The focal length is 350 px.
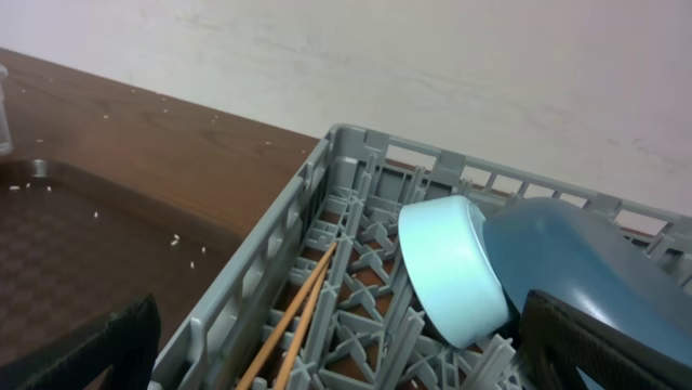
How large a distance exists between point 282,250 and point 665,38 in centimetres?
56.9

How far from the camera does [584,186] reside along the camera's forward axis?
0.565m

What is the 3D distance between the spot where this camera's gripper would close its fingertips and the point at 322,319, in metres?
0.181

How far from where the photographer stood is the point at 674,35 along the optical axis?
0.460 metres

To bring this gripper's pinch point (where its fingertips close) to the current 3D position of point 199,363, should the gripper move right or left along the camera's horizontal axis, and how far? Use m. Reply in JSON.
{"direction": "left", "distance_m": 0.069}

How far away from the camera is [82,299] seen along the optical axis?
0.872ft

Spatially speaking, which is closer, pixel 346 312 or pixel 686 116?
pixel 346 312

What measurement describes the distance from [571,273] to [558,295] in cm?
1.7

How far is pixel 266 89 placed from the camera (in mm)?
617

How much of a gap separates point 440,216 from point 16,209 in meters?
0.389

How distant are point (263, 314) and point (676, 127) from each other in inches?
24.44

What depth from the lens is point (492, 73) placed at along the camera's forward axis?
20.69 inches

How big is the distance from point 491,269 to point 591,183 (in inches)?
17.80

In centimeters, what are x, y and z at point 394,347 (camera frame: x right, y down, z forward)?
(3.2, 9.5, 21.6)

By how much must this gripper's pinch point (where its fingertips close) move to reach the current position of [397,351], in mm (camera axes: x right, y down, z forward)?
(34, 63, 122)

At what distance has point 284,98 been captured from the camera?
617 millimetres

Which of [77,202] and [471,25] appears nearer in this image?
[77,202]

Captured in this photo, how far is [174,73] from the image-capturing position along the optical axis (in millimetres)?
642

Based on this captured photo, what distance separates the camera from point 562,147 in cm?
54.8

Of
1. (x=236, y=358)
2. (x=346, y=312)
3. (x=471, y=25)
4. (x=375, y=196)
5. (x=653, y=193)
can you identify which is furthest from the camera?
(x=653, y=193)

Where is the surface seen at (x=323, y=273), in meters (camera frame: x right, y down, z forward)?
(-0.017, 0.073, 0.321)

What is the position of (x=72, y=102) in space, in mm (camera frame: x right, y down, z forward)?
(-432, -145, 557)

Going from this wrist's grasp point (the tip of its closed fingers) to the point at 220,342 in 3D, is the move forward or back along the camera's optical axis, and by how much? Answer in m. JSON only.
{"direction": "forward", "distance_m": 0.099}

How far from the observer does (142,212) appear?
0.365 metres

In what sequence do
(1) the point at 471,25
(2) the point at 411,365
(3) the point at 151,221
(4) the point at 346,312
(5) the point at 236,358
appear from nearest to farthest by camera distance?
(5) the point at 236,358 < (2) the point at 411,365 < (4) the point at 346,312 < (3) the point at 151,221 < (1) the point at 471,25

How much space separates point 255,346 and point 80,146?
38.8 centimetres

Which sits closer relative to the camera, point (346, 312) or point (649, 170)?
point (346, 312)
